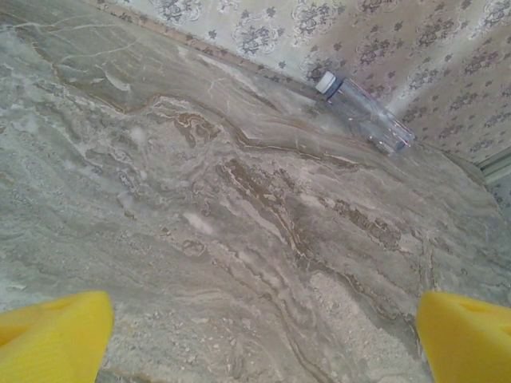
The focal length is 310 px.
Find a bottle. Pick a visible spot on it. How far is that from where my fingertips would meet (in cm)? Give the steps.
Where the fingertips would meet: at (263, 309), depth ≈ 9.3 cm
Bottle: at (357, 108), depth ≈ 50.1 cm
Ahead = object depth - fingertip depth = 50.1 - 9.3 = 40.8 cm
Right of the fingertips ≈ 15.6 cm
Down from the fingertips ≈ -16.9 cm
Total distance = sqrt(ahead^2 + right^2 + down^2) = sqrt(40.8^2 + 15.6^2 + (-16.9)^2) = 46.8 cm
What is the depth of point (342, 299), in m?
0.348
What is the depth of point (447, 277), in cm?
46.1
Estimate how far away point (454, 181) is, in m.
0.626
